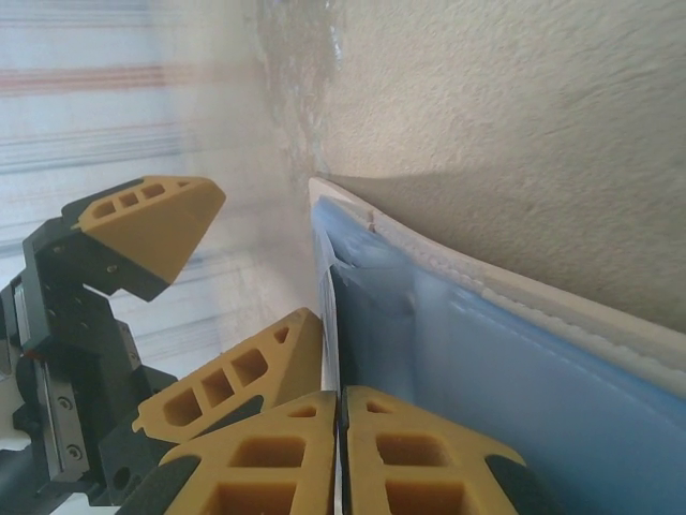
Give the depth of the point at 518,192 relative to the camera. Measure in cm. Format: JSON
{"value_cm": 7.5}
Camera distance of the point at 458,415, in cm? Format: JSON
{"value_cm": 9.6}
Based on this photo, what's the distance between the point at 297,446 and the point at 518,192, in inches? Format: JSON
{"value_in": 2.3}
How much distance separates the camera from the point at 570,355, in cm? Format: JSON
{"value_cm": 6.7}
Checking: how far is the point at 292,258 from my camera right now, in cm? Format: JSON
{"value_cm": 21.1}
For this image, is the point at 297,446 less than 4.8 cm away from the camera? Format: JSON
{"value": false}
